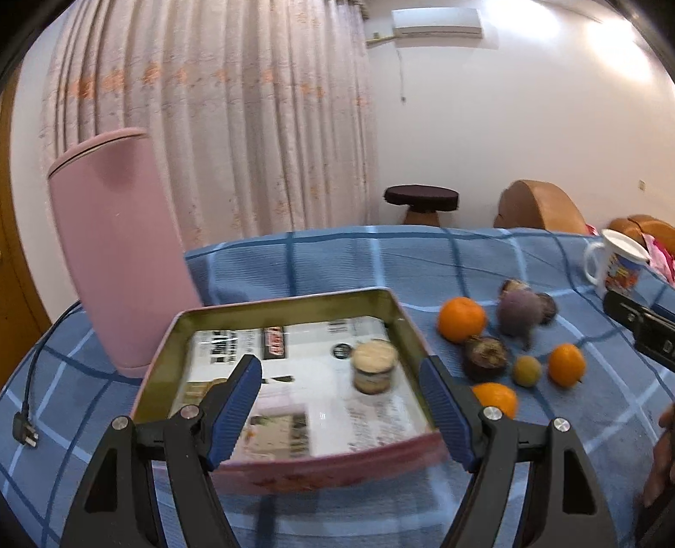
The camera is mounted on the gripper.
Q1. Tell me the distance from the viewpoint to the point at (x=420, y=285).
A1. 30.1 cm

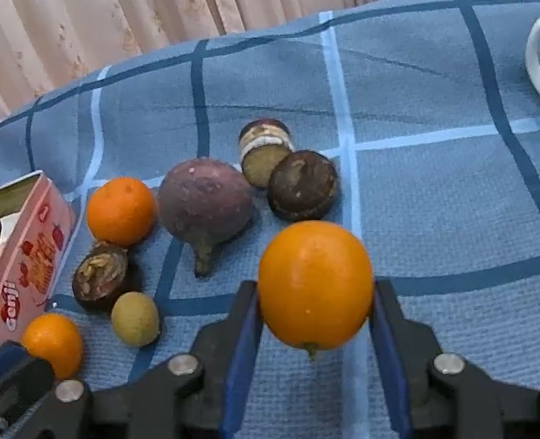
Q2. Tell me the distance from the viewpoint to the point at (x=302, y=302).
A2. 10.3 cm

